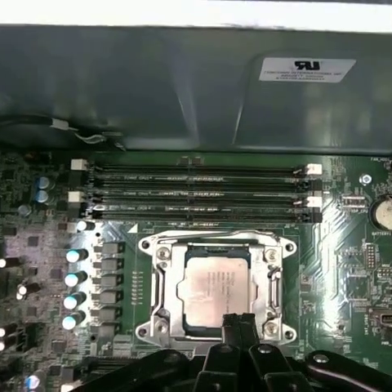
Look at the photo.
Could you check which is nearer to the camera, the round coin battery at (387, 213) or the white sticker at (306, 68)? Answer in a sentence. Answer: The white sticker is nearer.
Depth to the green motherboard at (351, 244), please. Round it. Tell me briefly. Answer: 21 cm or so.
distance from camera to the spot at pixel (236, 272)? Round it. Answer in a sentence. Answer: I'd estimate 20 cm.
